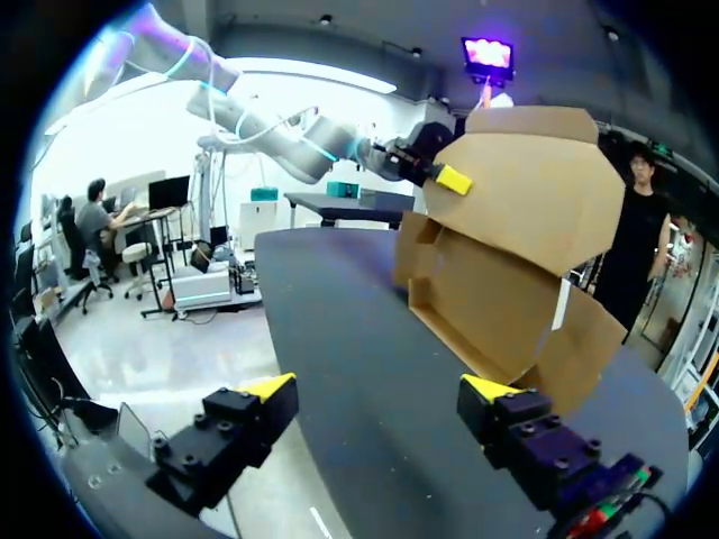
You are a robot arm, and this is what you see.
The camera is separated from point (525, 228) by 7.3 in.
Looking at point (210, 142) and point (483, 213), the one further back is point (210, 142).
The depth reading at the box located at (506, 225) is 8.0 in.
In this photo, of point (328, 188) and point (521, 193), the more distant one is point (328, 188).
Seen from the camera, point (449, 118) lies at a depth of 123.2 in.
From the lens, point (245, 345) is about 47.9 in away.
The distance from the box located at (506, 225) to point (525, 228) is 0.9 in.
